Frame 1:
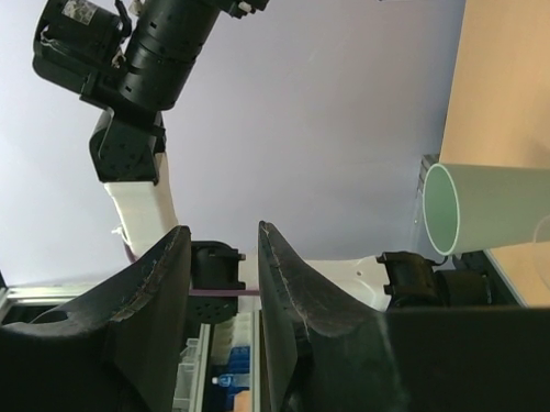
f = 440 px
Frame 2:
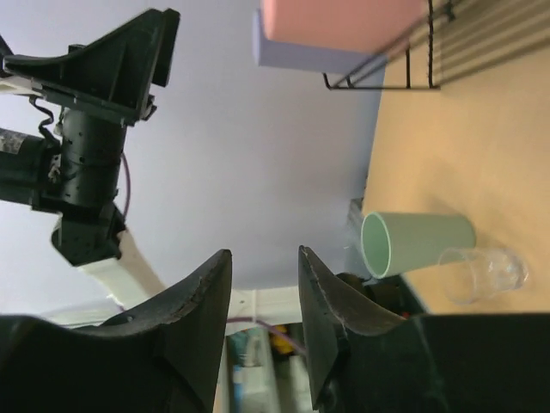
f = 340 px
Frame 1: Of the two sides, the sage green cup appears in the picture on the right.
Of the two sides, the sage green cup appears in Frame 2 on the right.
